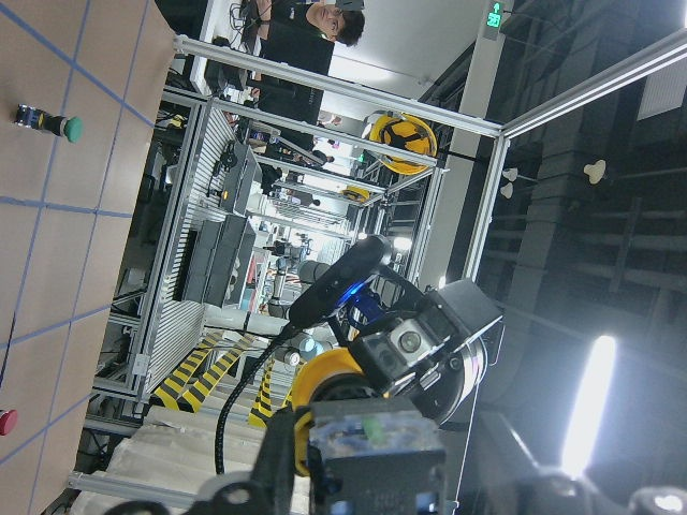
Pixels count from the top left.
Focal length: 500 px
Q1. need distance the point at (x=383, y=381) to the point at (x=344, y=340)
Give it in meters. Just the number.
A1. 0.053

Q2. need distance the point at (x=92, y=184) to the point at (x=55, y=471)
Give it in meters. Just the number.
A2. 0.678

Q3. need distance the point at (x=578, y=496) to the point at (x=33, y=473)
Give it in meters. Just the number.
A3. 1.236

Q4. Tell me the distance between the camera and the point at (x=33, y=473). Give it in meters. Just the number.
A4. 1.036

